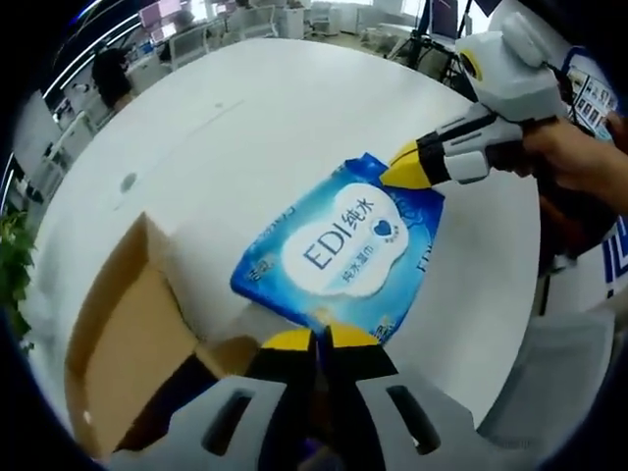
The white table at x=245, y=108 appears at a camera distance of 28.5 cm.
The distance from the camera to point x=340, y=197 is 17.0 cm.
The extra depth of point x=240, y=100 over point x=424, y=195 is 12.1 cm.
